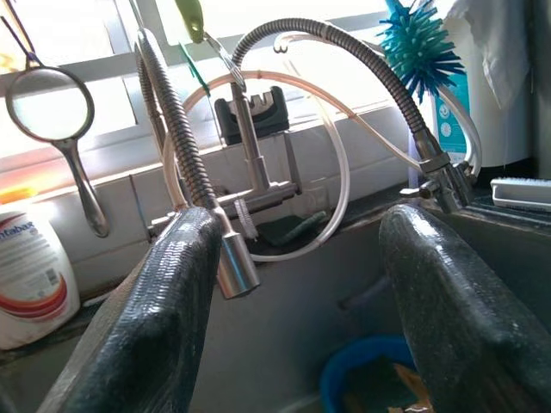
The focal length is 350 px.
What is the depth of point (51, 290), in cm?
34.6
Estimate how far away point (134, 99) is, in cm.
45.8
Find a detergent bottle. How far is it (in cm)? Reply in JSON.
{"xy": [35, 272], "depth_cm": 33.6}
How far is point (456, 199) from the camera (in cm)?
30.0
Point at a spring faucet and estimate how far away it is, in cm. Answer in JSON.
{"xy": [185, 163], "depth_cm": 20.1}
